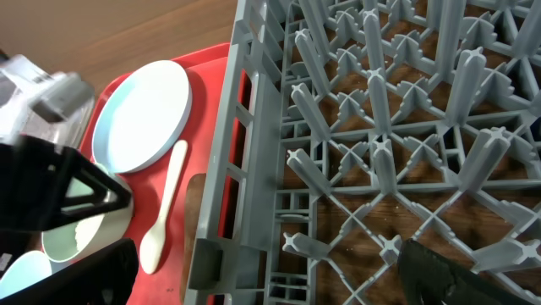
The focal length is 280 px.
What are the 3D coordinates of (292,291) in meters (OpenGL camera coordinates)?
(0.019, -0.111, -0.216)

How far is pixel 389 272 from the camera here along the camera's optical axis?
207 mm

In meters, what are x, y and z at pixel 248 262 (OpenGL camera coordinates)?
(-0.014, -0.085, -0.211)

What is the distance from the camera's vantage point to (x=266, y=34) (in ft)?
0.954

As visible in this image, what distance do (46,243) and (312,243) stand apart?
0.341 meters

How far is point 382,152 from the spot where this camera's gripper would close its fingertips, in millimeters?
95

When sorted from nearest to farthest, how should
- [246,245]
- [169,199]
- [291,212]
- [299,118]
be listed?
[246,245] → [291,212] → [299,118] → [169,199]

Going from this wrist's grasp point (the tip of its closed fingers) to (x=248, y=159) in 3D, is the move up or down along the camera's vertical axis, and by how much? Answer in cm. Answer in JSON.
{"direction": "up", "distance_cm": 2.8}

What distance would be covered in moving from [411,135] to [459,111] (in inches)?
1.71

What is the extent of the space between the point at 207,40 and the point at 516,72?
1.259 ft

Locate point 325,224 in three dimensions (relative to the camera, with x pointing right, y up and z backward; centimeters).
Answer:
(5.0, -6.4, -24.2)

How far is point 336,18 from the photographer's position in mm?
300

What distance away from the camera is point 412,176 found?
0.224 metres

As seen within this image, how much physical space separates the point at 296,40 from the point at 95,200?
0.741 ft

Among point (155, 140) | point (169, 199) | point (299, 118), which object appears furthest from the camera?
point (155, 140)

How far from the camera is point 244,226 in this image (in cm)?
21.0

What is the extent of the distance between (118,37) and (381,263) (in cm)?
64.5

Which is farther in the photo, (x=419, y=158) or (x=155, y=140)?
(x=155, y=140)

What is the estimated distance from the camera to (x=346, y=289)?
212 mm

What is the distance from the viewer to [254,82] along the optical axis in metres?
0.266

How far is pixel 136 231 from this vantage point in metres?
0.333

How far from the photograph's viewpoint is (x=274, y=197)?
0.253 meters

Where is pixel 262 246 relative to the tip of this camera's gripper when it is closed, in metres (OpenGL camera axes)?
(-0.004, -0.042, -0.130)

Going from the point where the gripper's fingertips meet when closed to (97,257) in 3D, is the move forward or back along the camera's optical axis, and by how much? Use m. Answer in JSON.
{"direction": "back", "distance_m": 0.020}

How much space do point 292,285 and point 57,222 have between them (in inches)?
7.16

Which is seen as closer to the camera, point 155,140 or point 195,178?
point 195,178

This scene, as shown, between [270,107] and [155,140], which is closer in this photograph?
[270,107]
